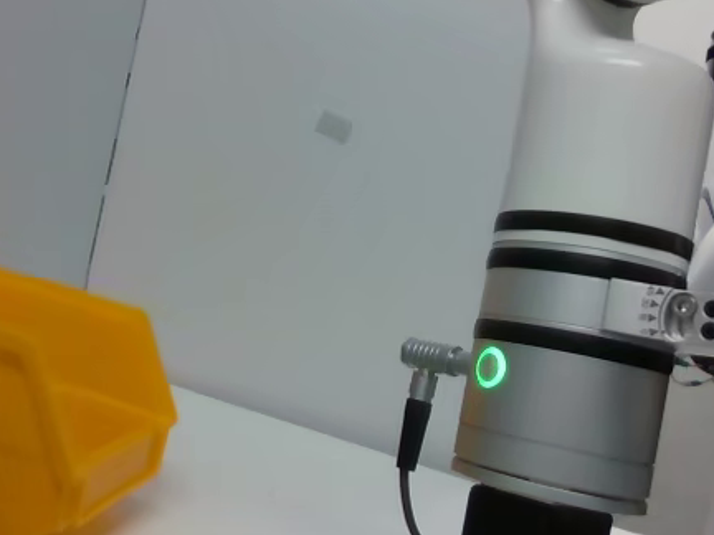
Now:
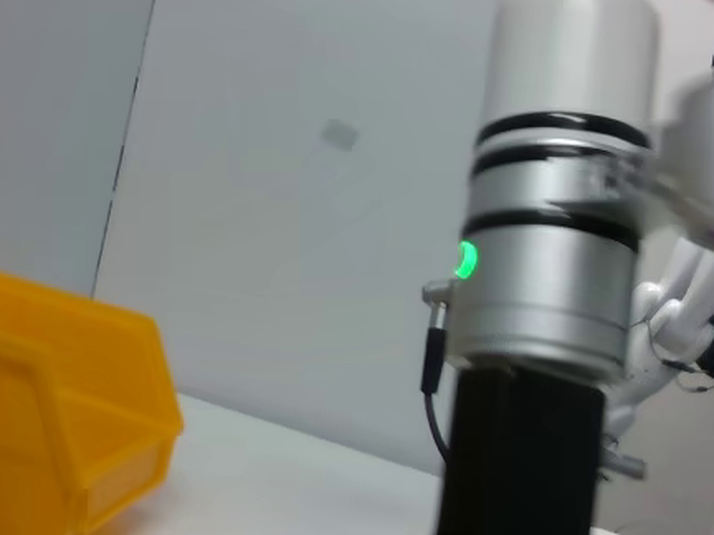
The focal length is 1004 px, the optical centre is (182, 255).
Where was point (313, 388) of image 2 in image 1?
[306, 381]
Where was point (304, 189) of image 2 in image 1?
[298, 180]
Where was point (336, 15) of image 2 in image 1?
[329, 6]
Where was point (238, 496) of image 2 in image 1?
[232, 488]
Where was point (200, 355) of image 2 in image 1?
[193, 348]
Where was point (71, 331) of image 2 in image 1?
[63, 322]
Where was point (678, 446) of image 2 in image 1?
[670, 439]
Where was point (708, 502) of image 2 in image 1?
[700, 495]
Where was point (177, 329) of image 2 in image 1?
[170, 321]
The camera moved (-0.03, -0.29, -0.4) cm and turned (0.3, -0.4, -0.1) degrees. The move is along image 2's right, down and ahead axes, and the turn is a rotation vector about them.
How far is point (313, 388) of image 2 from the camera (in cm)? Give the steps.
In image 1: (306, 381)
Lens distortion: small
With the camera's turn undone = (306, 381) rotated by (-0.3, 0.4, 0.1) degrees = (313, 387)
Disparity in y = 387 - 388 = -1 px, too small to triangulate
Estimated depth: about 88.9 cm
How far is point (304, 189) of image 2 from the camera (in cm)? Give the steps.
In image 1: (298, 180)
Lens distortion: small
With the camera's turn undone = (298, 180) rotated by (-0.3, 0.4, 0.1) degrees = (305, 185)
Disparity in y = 185 - 189 = -4 px, too small to triangulate
Estimated depth: about 88.5 cm
